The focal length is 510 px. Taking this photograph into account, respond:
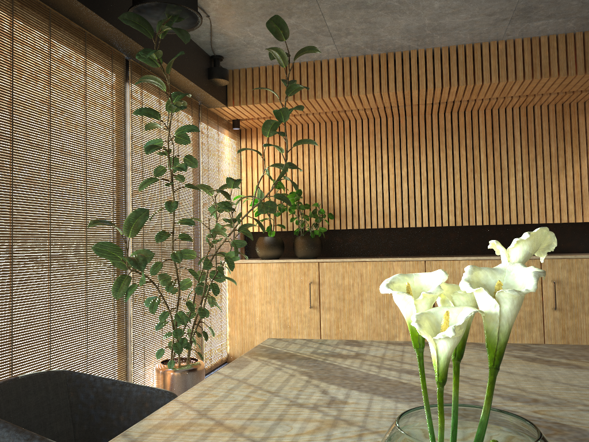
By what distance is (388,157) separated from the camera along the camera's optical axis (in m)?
6.77

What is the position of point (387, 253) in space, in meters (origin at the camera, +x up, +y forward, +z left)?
(-0.43, 6.72, -1.23)

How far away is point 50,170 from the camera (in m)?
3.36

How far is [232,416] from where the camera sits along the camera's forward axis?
5.18 feet

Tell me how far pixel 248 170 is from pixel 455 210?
2781 millimetres

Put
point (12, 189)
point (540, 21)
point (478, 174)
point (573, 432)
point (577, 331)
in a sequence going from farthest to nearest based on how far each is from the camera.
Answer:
point (478, 174)
point (577, 331)
point (540, 21)
point (12, 189)
point (573, 432)

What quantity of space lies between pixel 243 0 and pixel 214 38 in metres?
0.83

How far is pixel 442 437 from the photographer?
0.72m

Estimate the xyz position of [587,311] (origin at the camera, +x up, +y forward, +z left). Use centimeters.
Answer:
(-96, 542, -311)

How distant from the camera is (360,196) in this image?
6.64 metres

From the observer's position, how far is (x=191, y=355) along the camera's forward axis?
18.4 ft

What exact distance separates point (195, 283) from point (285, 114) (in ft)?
7.50

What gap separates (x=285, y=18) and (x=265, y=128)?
1.14 m

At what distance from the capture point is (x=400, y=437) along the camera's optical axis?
2.51 feet

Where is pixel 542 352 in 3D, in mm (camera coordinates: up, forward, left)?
(-609, 2365, -1148)

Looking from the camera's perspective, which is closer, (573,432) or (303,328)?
(573,432)

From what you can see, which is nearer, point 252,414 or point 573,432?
point 573,432

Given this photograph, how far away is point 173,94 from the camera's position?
3.89 meters

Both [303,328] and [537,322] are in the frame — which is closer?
[537,322]

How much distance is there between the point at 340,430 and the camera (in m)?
1.44

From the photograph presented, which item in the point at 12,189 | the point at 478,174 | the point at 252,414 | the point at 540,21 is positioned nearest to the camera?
the point at 252,414

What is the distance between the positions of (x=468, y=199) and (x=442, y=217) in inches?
15.5

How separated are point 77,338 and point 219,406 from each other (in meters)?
2.30
